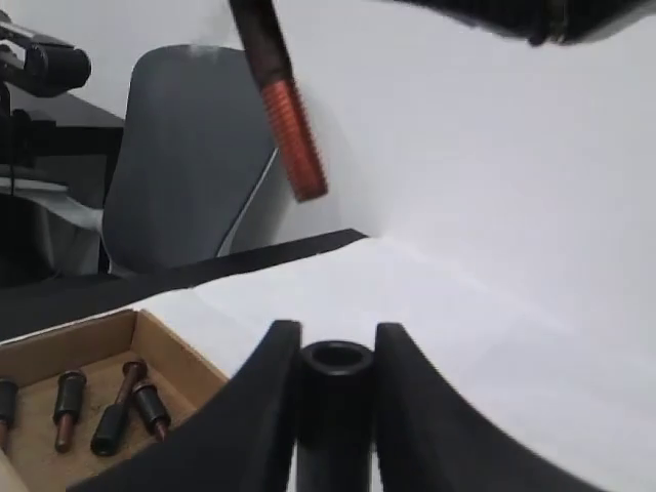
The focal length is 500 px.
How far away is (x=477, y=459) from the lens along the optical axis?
0.066 m

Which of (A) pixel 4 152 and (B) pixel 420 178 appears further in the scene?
(A) pixel 4 152

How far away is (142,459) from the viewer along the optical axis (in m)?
0.065

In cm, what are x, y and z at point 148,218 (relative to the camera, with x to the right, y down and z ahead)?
(-38.6, -1.1, 108.4)

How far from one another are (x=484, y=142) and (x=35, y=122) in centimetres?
99.2

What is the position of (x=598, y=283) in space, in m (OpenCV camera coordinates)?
(0.354, 0.078, 0.671)

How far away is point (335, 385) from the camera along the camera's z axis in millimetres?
107

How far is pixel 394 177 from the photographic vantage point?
33.58 inches

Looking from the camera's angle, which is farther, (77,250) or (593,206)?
(77,250)

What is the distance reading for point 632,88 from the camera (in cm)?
61.2

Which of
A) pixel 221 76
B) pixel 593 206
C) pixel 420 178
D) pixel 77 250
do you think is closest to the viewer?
pixel 593 206

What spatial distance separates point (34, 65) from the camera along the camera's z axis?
3.075ft

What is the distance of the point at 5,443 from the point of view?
1.137 feet

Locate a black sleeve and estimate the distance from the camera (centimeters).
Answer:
(333, 361), 11.6 centimeters

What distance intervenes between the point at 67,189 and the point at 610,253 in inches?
42.94

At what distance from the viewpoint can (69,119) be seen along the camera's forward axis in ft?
4.226

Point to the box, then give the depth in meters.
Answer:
(175, 354), 0.436 meters

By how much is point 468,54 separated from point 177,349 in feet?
1.870

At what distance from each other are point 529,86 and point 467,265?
0.905ft

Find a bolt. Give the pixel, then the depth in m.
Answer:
(292, 134), 0.112 m
